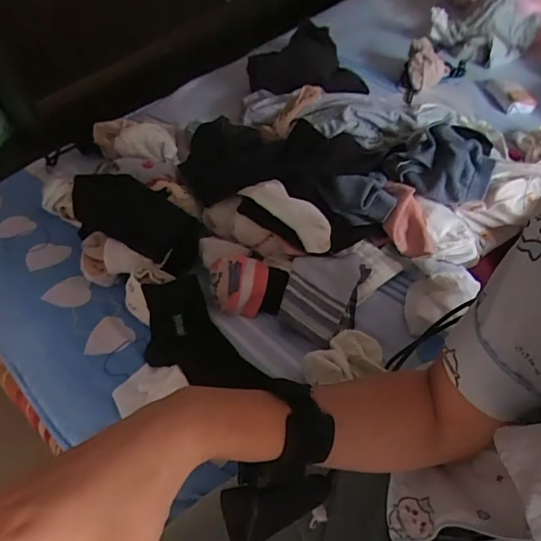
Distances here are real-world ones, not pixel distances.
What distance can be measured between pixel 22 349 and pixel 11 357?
0.072ft

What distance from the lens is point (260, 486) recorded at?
279 millimetres

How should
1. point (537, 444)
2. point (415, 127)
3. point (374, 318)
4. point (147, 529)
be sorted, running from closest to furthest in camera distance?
point (147, 529), point (537, 444), point (374, 318), point (415, 127)

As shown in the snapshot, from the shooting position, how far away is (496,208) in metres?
0.625

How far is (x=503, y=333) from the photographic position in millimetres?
284

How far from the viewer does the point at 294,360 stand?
1.821 feet

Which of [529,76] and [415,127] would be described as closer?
[415,127]

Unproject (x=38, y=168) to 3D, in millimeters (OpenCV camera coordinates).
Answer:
(-429, -188, 831)

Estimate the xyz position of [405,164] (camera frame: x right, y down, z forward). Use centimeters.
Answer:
(19.4, -15.3, 64.7)

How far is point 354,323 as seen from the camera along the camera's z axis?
576 mm

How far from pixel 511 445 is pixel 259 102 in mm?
710

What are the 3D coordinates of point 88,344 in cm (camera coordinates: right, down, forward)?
(-22.5, 9.2, 55.6)

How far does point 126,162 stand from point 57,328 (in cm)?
24.1

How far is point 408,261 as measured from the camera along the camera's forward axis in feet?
2.050

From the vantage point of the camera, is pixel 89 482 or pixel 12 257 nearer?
pixel 89 482

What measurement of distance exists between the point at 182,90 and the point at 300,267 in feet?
2.087

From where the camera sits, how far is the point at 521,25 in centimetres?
97.9

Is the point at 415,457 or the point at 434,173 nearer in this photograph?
the point at 415,457

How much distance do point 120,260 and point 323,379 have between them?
300 millimetres

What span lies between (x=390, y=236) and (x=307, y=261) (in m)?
0.136

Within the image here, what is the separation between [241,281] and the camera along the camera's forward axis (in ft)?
1.866

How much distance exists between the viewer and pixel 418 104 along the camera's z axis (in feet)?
2.869

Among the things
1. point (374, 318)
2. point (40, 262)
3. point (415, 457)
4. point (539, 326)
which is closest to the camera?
point (539, 326)
